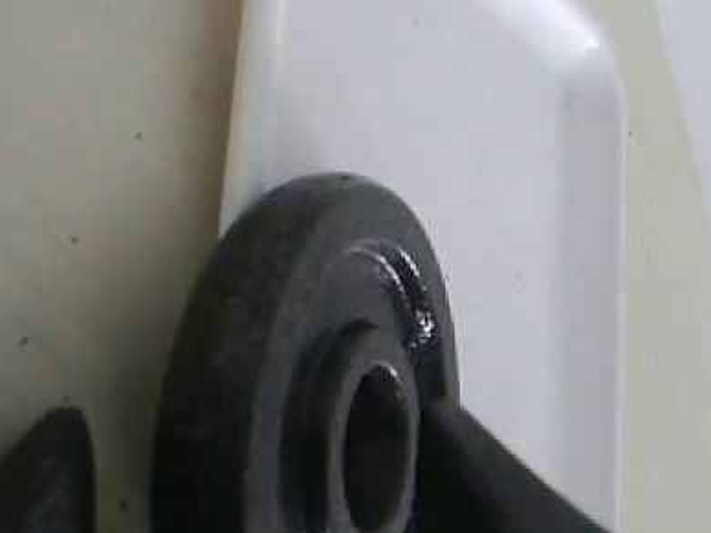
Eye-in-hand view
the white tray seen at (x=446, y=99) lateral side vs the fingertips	Right
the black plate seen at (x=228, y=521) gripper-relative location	Left: 0.3 cm; down: 0.5 cm; back: 0.6 cm
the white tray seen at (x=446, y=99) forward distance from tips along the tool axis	11.7 cm
